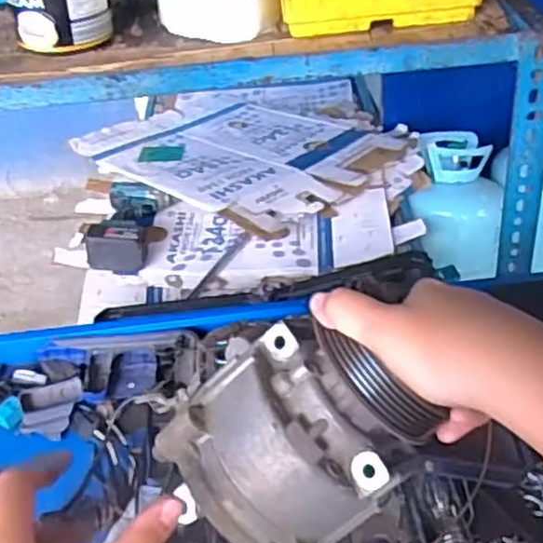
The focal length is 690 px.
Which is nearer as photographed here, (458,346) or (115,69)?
(458,346)

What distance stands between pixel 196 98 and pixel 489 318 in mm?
1676

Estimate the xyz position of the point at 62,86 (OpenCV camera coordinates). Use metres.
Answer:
(-0.173, -0.153, 0.570)

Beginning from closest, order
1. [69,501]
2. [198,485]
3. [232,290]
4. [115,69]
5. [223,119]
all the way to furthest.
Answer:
[198,485] < [69,501] < [115,69] < [232,290] < [223,119]

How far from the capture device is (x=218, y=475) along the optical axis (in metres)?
0.397

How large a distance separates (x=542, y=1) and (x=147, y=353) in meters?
1.221

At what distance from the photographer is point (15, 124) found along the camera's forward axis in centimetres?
215.4

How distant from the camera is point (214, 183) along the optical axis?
1.399 meters

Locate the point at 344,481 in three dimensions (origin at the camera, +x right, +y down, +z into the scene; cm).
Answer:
(4.0, 11.5, 38.4)

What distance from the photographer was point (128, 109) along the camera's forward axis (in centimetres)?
207.8

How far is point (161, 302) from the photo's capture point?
4.164 feet

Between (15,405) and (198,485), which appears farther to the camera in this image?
(15,405)

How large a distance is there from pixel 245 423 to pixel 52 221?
1899 mm

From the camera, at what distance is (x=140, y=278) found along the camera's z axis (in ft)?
4.280

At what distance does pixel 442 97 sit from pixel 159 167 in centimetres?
63.6

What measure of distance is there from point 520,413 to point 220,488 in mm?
178

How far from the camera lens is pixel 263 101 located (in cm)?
181.3

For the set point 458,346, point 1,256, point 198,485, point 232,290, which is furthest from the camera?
point 1,256

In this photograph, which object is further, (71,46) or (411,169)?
(411,169)

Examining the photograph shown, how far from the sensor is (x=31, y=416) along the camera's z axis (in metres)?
0.588

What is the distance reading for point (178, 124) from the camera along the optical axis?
1739 millimetres

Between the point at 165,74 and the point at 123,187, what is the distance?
0.890 metres

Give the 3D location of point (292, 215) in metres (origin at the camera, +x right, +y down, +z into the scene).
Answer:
(0.042, -0.109, 1.350)
